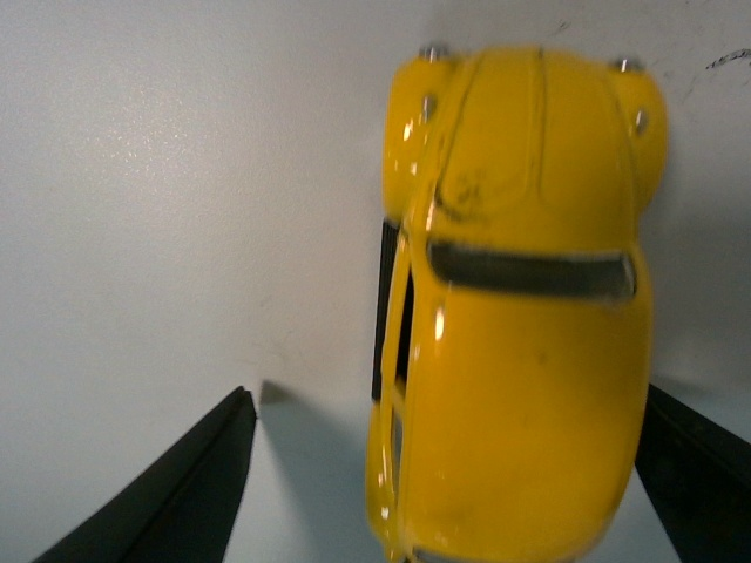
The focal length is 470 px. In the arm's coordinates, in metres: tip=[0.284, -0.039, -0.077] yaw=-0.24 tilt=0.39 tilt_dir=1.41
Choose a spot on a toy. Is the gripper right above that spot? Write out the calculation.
Toy: pixel (527, 353)
Spot straight below the gripper: (412, 391)
Gap right in the image ≈ 0.014 m
Gap up in the image ≈ 0.018 m
Image right, in the arm's axes = (cos(yaw), sin(yaw)) = (cos(-0.24), sin(-0.24)) = (0.971, -0.238)
Image up, in the arm's axes = (-sin(yaw), cos(yaw)) = (0.238, 0.971)
Move = gap right × image right + gap up × image up = 0.014 × (0.971, -0.238) + 0.018 × (0.238, 0.971) = (0.018, 0.014) m
Target = tip + move = (0.284, -0.039) + (0.018, 0.014) = (0.302, -0.025) m
Length of the move = √(0.018² + 0.014²) = 0.023 m
Lined up (within 0.02 m)? 0.023 ≥ 0.02, so no
